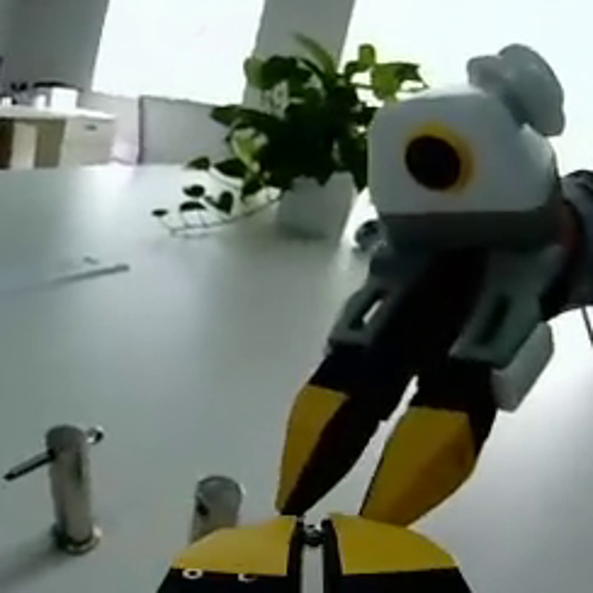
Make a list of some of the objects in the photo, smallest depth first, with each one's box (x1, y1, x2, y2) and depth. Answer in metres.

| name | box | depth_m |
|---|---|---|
| potted green plant | [177, 36, 425, 238] | 0.832 |
| gray office chair | [139, 95, 231, 165] | 1.683 |

